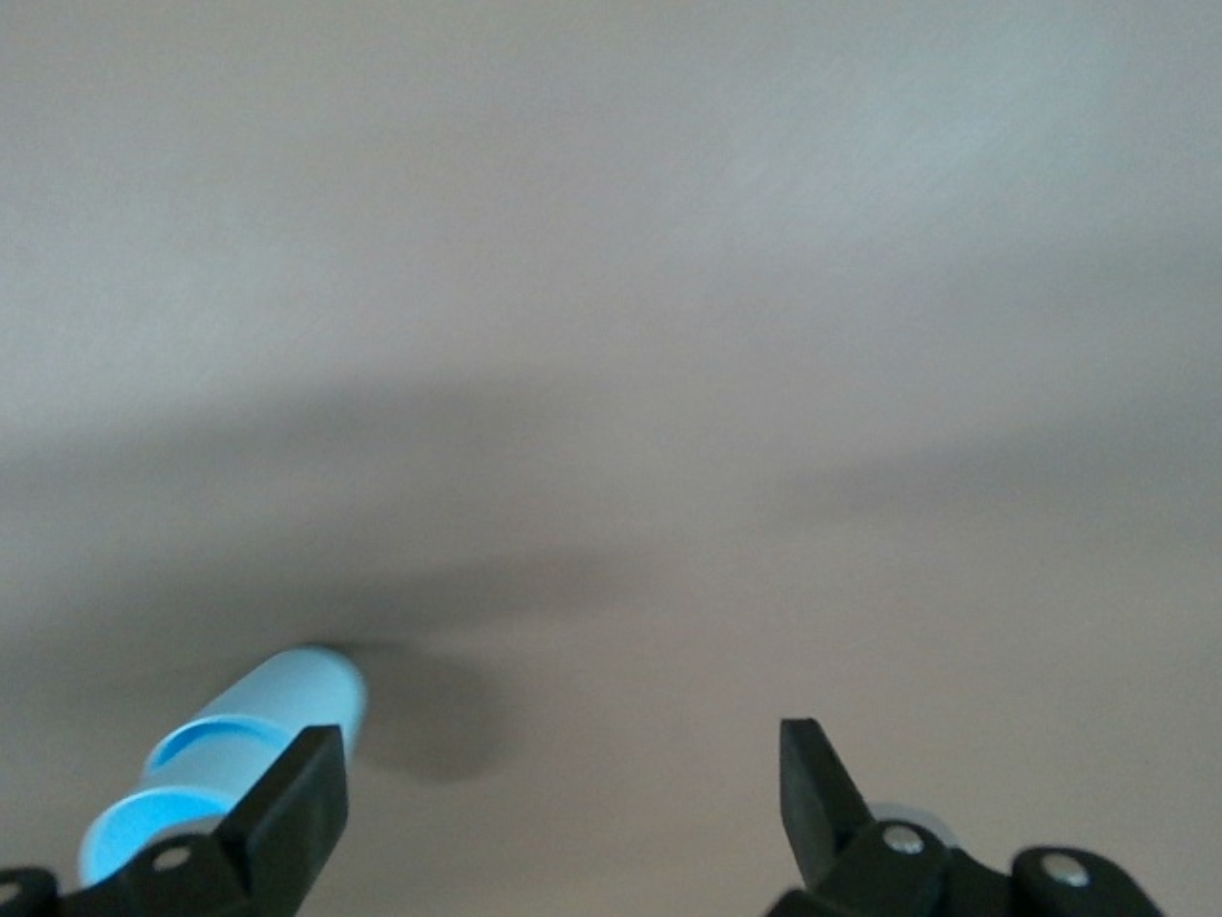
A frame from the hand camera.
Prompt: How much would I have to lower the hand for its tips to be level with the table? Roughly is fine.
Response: 20 centimetres

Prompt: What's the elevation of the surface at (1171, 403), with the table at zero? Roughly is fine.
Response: 0 centimetres

